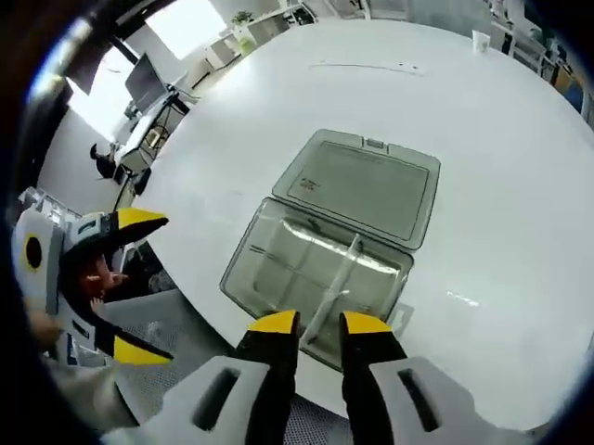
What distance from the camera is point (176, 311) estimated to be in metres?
0.24

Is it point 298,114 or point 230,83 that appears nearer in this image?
point 298,114

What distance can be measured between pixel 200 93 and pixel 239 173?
401.6 centimetres

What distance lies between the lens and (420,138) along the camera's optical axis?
0.739 ft

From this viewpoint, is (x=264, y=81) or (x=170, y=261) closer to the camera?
(x=170, y=261)

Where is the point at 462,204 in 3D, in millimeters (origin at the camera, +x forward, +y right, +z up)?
(182, 179, 27)

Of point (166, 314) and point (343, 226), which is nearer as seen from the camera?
point (343, 226)

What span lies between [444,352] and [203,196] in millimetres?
429

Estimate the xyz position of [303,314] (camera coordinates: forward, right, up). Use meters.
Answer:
(0.202, -0.010, -0.098)

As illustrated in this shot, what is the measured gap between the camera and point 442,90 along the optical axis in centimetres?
24.1

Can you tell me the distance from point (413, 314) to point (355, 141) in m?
0.21

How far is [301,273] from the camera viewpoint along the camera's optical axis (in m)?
0.22

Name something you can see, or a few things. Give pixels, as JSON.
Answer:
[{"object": "clear plastic hinged box", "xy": [321, 269]}, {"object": "thin white divider", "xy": [337, 283]}]

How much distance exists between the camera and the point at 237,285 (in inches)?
8.42

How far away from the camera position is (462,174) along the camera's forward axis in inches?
7.54

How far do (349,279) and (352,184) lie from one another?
103mm

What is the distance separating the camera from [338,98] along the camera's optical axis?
0.978 ft

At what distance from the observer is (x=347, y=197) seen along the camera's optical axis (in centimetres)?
20.7
